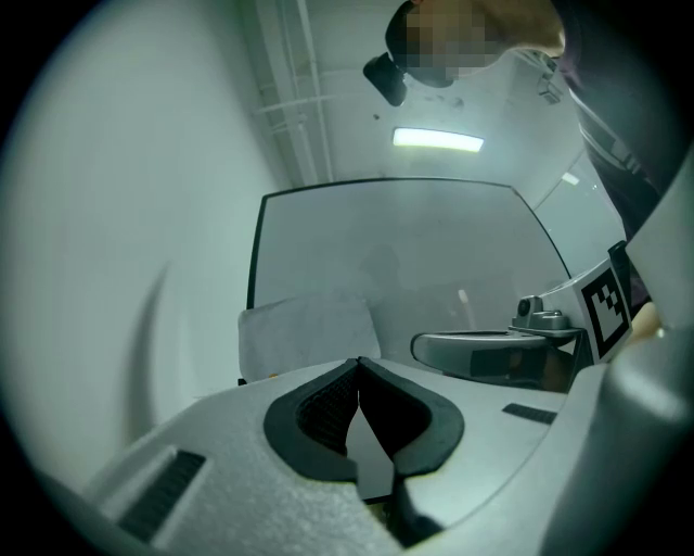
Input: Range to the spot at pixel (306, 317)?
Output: About 32.6 centimeters.
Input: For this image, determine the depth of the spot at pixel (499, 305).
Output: About 33.2 centimeters.
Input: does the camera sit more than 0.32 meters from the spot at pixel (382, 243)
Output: Yes.
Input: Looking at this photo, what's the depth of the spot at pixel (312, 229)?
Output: About 43.8 centimeters.
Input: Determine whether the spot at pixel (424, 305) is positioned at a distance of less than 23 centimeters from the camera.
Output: No.
